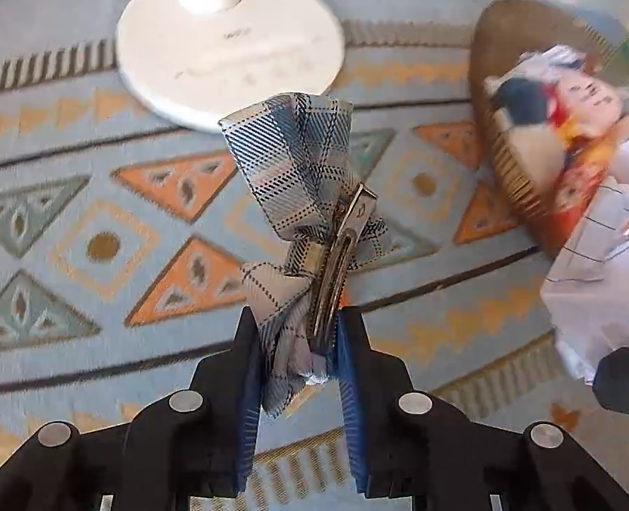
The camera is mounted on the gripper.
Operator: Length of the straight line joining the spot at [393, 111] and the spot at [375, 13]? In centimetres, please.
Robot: about 10.8 cm
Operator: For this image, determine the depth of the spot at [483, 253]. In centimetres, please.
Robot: about 27.3 cm
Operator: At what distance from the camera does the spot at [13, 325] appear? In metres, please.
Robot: about 0.184 m
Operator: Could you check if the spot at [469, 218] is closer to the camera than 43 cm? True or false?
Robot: true
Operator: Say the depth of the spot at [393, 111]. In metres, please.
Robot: about 0.292 m
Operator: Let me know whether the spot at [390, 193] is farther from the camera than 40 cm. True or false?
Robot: false
